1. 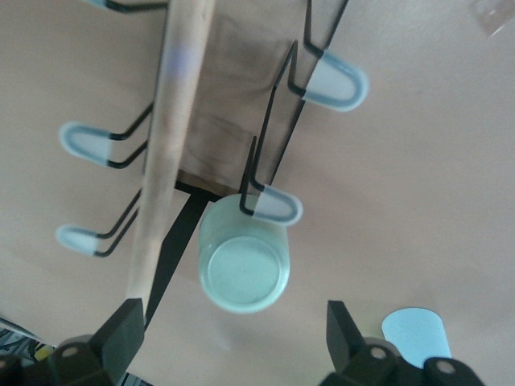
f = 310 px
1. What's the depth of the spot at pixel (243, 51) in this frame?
265 mm
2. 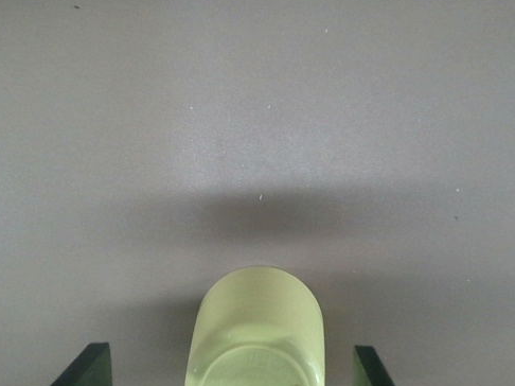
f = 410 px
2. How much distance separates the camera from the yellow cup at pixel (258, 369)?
158 mm
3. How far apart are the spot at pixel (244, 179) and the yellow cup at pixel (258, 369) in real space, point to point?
115 mm
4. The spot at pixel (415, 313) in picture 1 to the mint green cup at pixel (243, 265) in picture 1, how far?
303 mm
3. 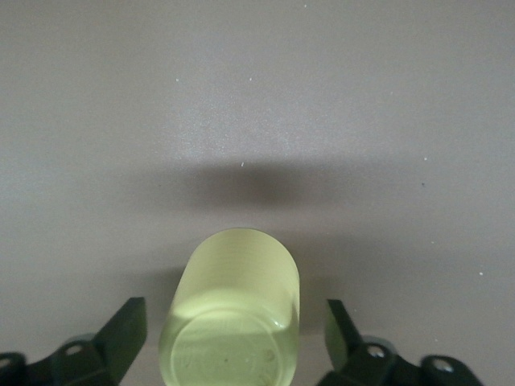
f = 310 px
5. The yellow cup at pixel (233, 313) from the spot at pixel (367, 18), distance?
186 mm
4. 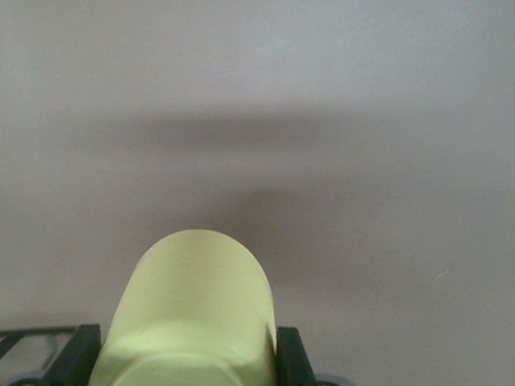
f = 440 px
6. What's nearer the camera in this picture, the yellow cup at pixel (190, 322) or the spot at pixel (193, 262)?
the yellow cup at pixel (190, 322)
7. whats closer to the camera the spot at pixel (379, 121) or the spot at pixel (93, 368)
the spot at pixel (93, 368)
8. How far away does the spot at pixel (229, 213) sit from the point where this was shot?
390 mm
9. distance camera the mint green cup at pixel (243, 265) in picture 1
202 mm
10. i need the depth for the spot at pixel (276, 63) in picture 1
267 mm
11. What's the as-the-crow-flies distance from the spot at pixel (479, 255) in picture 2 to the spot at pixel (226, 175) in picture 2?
157 mm
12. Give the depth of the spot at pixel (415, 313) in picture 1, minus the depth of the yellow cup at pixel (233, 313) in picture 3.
274 mm
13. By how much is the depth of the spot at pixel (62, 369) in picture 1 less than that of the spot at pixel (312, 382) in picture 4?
23 mm
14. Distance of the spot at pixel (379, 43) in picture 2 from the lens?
241 mm
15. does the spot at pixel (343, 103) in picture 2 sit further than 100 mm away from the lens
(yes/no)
yes
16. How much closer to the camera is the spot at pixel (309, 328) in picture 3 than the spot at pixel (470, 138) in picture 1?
72 mm
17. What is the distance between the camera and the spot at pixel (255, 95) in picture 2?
244 mm
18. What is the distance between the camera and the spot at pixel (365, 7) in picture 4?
345 mm
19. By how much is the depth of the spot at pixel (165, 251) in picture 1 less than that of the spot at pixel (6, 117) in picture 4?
131 mm
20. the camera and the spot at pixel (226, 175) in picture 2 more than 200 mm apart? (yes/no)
yes
